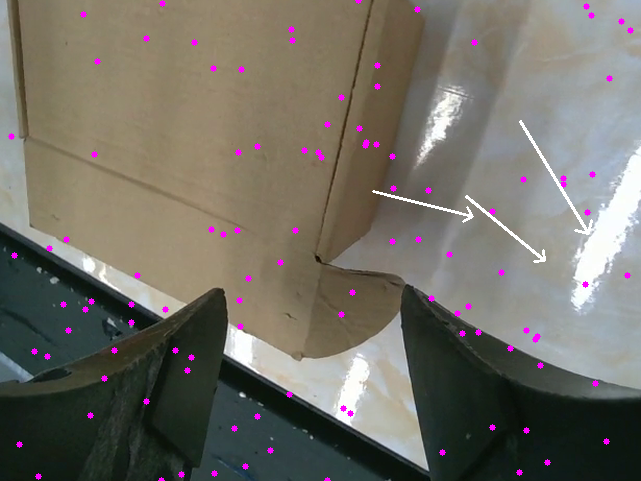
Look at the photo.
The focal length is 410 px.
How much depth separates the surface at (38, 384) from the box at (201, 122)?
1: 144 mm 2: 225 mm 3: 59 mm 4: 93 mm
4
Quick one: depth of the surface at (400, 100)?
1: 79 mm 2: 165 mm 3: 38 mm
2
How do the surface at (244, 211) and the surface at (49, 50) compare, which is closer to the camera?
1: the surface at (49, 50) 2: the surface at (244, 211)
2
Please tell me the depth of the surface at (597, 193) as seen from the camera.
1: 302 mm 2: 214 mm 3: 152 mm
3
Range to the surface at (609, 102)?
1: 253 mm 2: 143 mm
2
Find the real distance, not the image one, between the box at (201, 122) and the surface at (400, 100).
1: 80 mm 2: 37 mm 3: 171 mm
1
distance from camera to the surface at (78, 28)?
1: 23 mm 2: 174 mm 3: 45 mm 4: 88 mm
2
